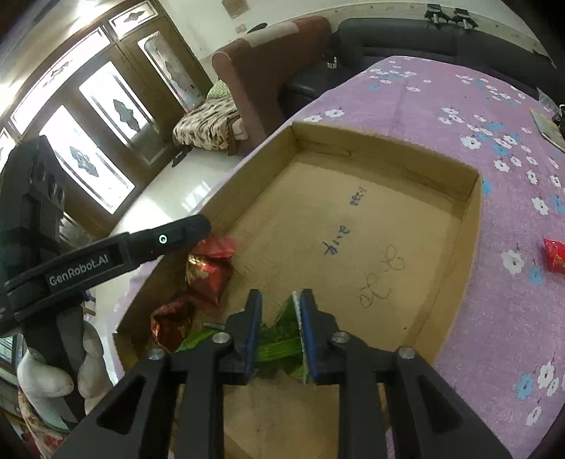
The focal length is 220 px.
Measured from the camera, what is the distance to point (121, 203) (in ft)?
7.434

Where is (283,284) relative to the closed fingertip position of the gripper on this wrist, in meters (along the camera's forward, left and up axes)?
(0.034, 0.000, 0.002)

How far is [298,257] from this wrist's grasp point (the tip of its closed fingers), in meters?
0.049

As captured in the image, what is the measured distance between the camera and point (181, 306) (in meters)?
0.157

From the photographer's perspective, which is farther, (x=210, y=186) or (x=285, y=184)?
(x=210, y=186)

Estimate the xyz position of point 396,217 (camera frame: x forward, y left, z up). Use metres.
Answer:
(0.157, -0.092, 0.017)

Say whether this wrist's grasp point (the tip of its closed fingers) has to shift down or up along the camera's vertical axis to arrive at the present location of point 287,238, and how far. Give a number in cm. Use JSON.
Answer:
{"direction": "up", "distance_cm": 3.7}

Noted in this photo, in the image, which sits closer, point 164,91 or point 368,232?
point 368,232

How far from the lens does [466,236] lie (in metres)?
0.108

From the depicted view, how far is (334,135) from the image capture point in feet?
0.640

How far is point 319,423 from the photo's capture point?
0.330ft

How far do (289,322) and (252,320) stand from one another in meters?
0.032

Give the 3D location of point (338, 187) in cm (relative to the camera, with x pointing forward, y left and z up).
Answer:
(19.4, -5.4, 4.8)

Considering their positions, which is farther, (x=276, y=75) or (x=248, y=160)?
(x=276, y=75)

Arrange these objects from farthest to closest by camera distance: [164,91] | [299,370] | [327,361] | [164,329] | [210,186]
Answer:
1. [164,91]
2. [210,186]
3. [164,329]
4. [299,370]
5. [327,361]

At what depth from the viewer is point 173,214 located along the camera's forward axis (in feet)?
5.848

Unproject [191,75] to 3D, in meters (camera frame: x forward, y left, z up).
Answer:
(2.169, 1.239, 2.249)

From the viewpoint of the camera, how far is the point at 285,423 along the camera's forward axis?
107mm

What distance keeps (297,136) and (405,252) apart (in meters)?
0.172

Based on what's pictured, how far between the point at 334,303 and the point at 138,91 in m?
3.060

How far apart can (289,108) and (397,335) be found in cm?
133.6

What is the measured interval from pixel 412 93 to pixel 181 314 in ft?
1.414

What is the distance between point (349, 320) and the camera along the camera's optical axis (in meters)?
0.132

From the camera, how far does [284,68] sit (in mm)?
1006

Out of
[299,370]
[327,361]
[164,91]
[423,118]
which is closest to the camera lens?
[327,361]

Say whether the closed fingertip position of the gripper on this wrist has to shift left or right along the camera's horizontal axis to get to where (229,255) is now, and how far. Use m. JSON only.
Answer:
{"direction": "left", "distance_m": 0.045}

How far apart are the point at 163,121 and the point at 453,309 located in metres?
3.133
